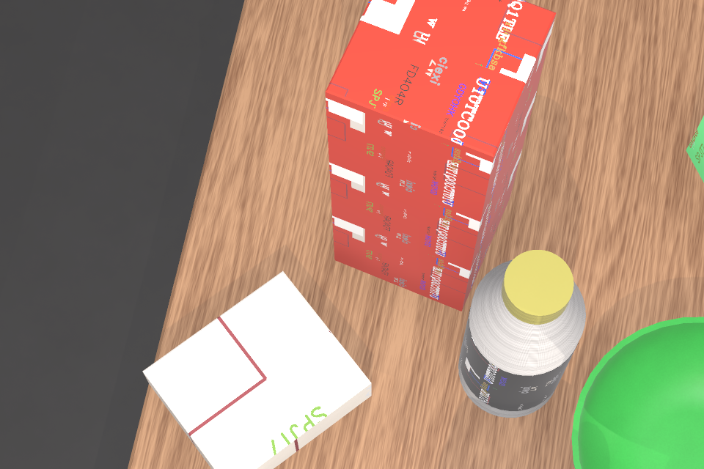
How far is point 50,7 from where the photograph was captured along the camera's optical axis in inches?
61.36

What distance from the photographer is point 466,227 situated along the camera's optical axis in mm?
667

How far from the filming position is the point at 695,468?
2.447ft

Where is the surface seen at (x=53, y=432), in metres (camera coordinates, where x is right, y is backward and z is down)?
(-0.283, -1.400, 0.188)

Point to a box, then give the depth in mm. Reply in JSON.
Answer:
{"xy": [430, 136], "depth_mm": 593}

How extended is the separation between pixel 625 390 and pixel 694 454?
47 mm

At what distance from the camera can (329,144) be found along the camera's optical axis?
645 mm

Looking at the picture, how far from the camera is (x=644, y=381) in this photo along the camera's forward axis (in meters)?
0.755

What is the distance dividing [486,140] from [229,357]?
217 mm

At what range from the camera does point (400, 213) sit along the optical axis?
68.6cm

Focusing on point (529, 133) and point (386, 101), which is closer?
point (386, 101)

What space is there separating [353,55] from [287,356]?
0.198 metres

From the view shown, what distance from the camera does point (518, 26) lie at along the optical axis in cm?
60.5

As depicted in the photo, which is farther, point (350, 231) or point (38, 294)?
point (38, 294)

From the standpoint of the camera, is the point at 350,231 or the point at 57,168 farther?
the point at 57,168

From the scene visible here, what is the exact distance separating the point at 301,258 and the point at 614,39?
0.716 ft

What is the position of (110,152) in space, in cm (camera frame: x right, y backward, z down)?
(-24.5, -150.0, -8.3)

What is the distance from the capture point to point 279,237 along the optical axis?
2.608 feet
